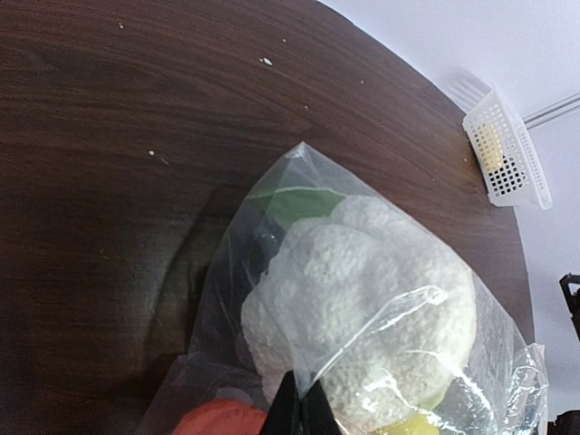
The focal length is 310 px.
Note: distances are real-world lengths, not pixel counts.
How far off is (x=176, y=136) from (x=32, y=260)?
111mm

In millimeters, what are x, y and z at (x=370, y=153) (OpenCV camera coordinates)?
(72, -73, 292)

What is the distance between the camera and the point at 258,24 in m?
0.249

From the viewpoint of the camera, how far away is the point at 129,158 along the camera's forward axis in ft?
0.497

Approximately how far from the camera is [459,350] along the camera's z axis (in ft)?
0.274

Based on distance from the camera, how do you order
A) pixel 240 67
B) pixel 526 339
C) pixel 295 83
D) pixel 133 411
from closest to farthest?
pixel 133 411
pixel 240 67
pixel 295 83
pixel 526 339

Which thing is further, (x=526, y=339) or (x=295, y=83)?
(x=526, y=339)

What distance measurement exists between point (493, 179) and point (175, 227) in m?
0.565

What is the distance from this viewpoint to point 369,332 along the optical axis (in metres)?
0.083

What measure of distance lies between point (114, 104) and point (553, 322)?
3.069 ft

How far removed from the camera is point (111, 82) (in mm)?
152

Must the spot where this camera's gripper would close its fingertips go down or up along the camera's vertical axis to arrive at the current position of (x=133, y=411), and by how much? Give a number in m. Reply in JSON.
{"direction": "down", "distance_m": 0.039}

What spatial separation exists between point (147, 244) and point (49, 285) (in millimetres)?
57

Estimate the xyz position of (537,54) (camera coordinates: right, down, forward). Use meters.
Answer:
(0.504, -0.360, 0.431)

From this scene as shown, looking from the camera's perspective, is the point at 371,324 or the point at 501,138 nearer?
the point at 371,324

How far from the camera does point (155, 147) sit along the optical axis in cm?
16.3

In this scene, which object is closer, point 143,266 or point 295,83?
point 143,266

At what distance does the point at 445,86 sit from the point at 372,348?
0.629 metres

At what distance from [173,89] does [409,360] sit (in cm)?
20.1

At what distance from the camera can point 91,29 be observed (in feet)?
0.485

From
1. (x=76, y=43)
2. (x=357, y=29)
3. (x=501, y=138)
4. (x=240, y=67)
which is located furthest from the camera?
(x=501, y=138)

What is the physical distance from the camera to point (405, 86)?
0.409m

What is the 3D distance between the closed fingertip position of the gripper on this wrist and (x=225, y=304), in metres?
0.081

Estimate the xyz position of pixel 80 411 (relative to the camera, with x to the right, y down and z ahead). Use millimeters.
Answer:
(-104, 88, 101)

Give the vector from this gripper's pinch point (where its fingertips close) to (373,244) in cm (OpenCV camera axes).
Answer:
(2.4, -4.7, 0.7)

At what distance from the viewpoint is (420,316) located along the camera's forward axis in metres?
0.085

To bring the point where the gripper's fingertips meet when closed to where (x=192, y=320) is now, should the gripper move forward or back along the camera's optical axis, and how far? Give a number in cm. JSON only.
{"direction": "forward", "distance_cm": 5.8}
